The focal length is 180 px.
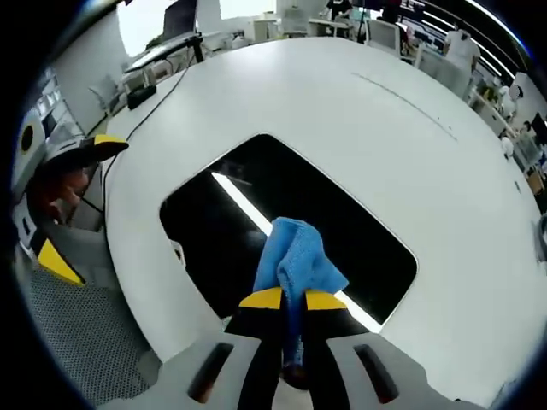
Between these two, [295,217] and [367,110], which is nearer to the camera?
[295,217]

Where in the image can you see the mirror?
(214, 213)

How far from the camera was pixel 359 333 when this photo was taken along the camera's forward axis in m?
0.057

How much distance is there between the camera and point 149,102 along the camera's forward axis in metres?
0.305

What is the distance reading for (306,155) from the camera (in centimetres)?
19.4

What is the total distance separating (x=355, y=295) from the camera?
12.6 cm

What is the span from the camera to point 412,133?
0.737ft

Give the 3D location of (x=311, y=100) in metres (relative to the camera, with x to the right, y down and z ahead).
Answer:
(0.044, -0.174, 0.251)

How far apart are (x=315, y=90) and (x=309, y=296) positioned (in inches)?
12.53

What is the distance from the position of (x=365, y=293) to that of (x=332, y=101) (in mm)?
277

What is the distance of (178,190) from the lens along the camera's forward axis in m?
0.173

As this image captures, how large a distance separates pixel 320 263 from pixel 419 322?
0.431ft

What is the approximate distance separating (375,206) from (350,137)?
0.331 ft

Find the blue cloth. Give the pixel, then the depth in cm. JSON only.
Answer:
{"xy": [296, 256], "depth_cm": 10.4}

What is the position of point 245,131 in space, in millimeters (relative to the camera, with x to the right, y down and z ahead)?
(-49, -98, 215)

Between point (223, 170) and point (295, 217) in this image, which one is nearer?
point (295, 217)

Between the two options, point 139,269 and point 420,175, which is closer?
point 139,269

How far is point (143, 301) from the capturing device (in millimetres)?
123

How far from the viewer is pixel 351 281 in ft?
0.431
